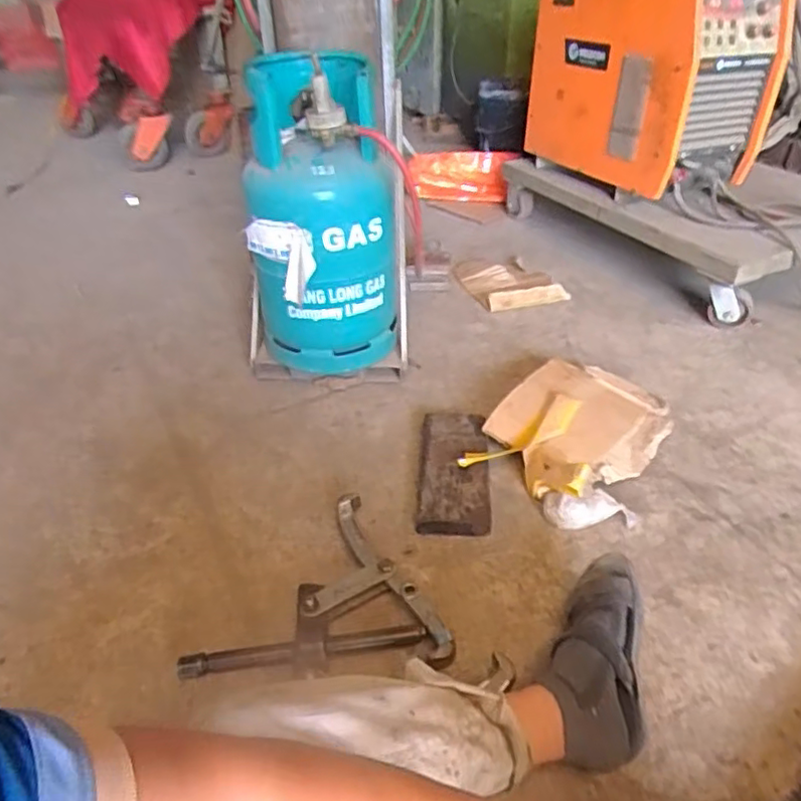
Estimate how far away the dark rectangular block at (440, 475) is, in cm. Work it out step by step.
Edge pixels: (457, 411), (452, 536)
Actual size ≈ 22.6 cm
Size in the image = √((457 − 452)² + (536 − 411)²) = 125 px
Focal length ≈ 630 px
Distance = focal length × actual size ÷ size in the image = 630 × 22.6 ÷ 125 = 113.9 cm
